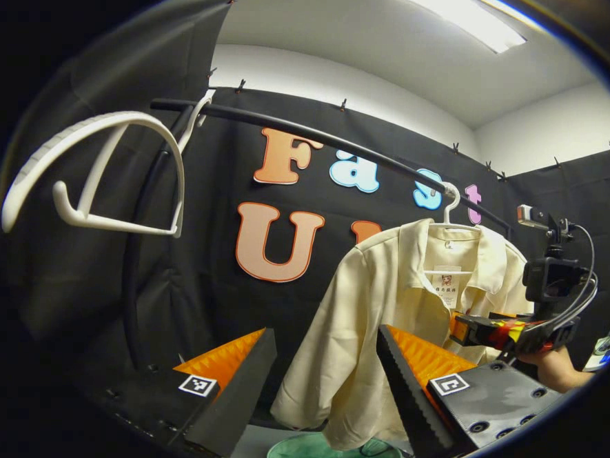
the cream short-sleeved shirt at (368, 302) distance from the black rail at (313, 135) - 32.7 centimeters
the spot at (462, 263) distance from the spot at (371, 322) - 20.6 centimeters
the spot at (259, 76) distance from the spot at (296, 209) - 128.0 centimeters
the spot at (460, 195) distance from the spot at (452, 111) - 235.1 centimeters
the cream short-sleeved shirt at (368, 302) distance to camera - 36.6 centimeters
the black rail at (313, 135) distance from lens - 28.5 centimeters
